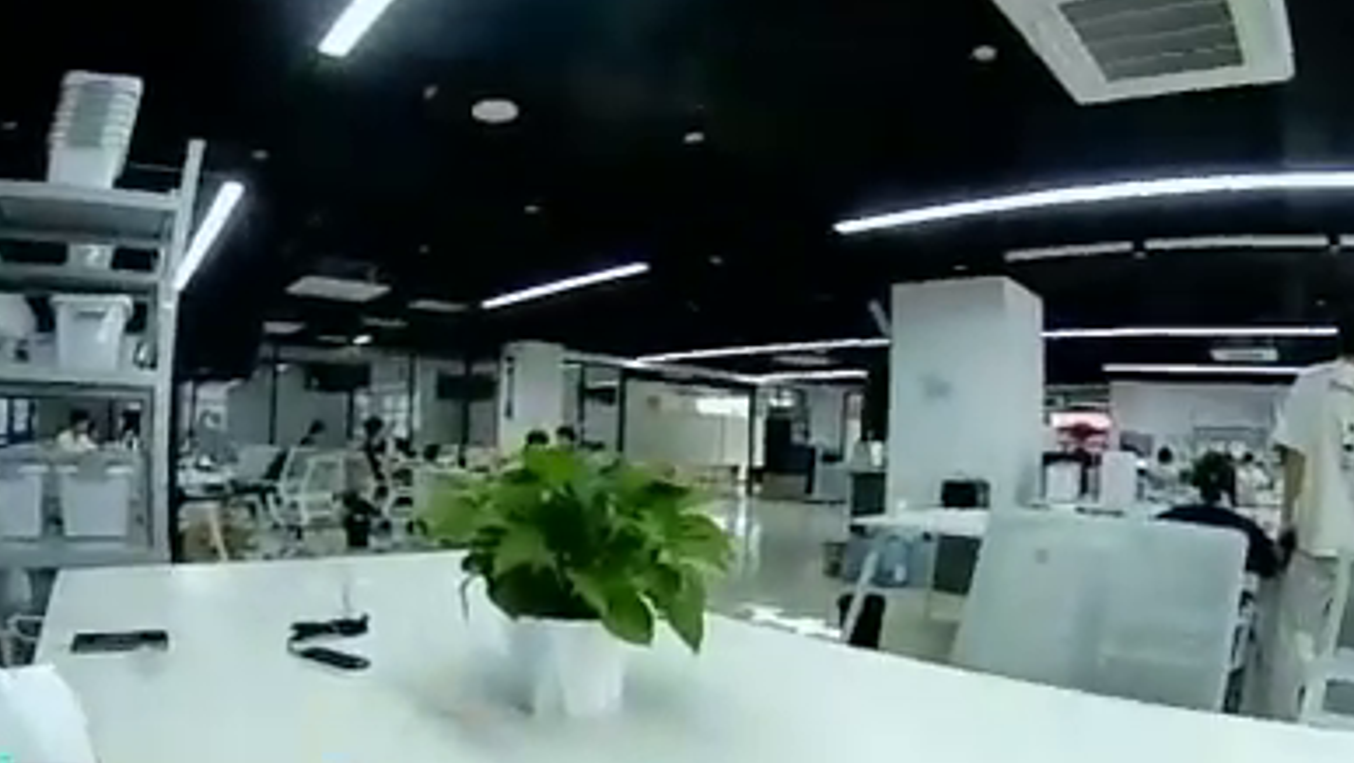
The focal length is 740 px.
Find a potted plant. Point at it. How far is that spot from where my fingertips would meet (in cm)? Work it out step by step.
Where the fingertips would meet: at (702, 759), depth ~ 12.8 cm
Potted plant: at (593, 547), depth ~ 80.0 cm
Ahead = object depth - fingertip depth = 80.0 - 12.8 = 67.2 cm
Right of the fingertips ~ -6.4 cm
Down from the fingertips ~ 4.2 cm
Distance = sqrt(ahead**2 + right**2 + down**2) = sqrt(67.2**2 + (-6.4)**2 + 4.2**2) = 67.6 cm
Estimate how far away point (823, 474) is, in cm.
533.4
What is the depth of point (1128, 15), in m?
1.64
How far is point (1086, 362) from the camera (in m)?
5.38
